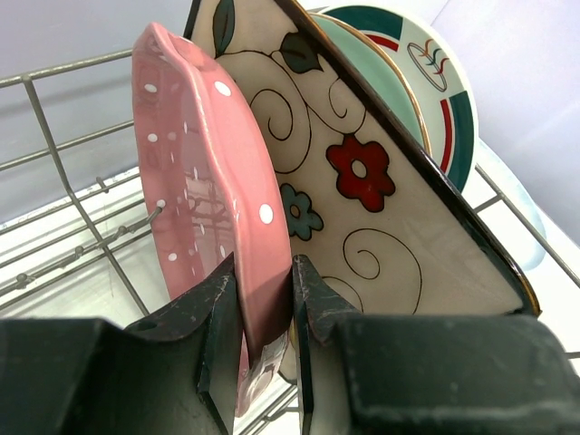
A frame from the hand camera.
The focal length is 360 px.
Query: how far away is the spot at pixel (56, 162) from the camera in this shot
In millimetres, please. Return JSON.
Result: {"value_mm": 270}
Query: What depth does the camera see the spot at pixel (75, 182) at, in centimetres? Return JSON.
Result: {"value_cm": 31.6}
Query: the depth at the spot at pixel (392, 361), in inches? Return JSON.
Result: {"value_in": 1.2}
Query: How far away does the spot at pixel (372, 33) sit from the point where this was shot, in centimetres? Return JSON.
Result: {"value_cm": 26.1}
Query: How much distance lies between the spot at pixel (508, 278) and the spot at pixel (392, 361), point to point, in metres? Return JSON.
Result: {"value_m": 0.120}
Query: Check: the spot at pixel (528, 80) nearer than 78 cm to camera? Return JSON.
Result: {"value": true}
